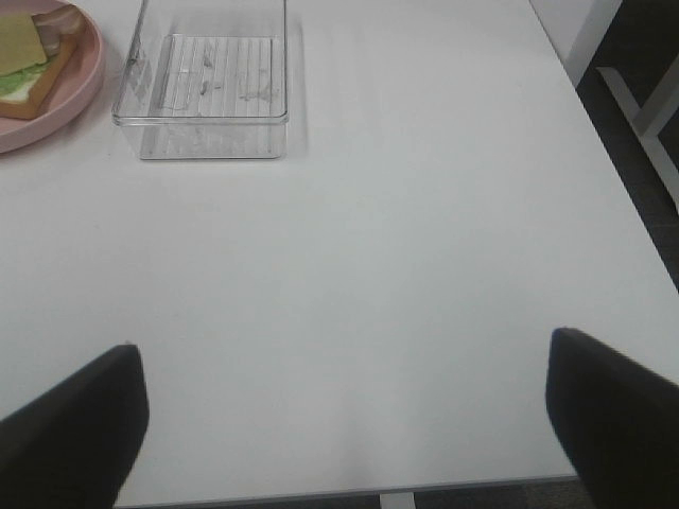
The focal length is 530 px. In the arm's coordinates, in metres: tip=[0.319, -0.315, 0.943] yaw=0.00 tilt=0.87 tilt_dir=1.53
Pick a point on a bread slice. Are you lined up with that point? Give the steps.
Bread slice: pixel (19, 105)
Spot straight below the gripper: (310, 467)
Offset right in the image ≈ -0.242 m
Offset up in the image ≈ 0.274 m
Image right, in the arm's axes = (cos(yaw), sin(yaw)) = (cos(0.00), sin(0.00)) = (1.000, 0.000)
Image up, in the arm's axes = (-sin(yaw), cos(yaw)) = (0.000, 1.000)
Move = offset right × image right + offset up × image up = -0.242 × (1.000, 0.000) + 0.274 × (0.000, 1.000) = (-0.242, 0.274) m
New position = tip + move = (0.319, -0.315) + (-0.242, 0.274) = (0.077, -0.041) m
Length of the move = √((-0.242)² + 0.274²) = 0.366 m
Lined up (within 0.02 m)? 0.366 ≥ 0.02, so no
